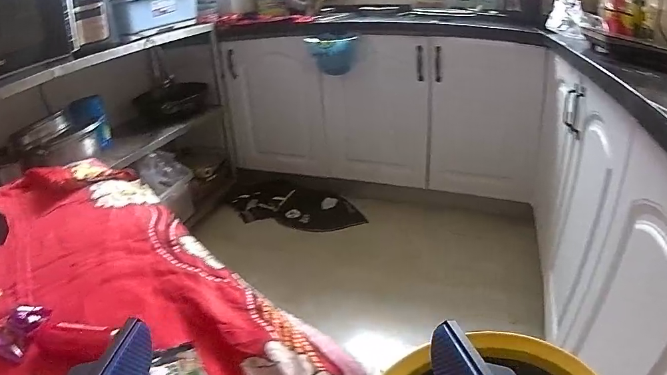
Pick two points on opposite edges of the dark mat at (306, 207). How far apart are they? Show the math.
Real span ≈ 59.9 cm
Opposite edges: (229, 196), (365, 217)
Apparent span = √((365 − 229)² + (217 − 196)²) = 138 px
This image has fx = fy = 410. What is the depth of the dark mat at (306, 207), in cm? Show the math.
Depth = focal length × real span / apparent span = 410 × 59.9 / 138 = 178.0 cm
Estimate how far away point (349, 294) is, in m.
1.222
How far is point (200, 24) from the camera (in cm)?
148.3
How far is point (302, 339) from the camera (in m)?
0.344
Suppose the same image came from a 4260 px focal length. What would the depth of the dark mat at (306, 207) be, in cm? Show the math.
Depth = focal length × real span / apparent span = 4260 × 59.9 / 138 = 1849.1 cm
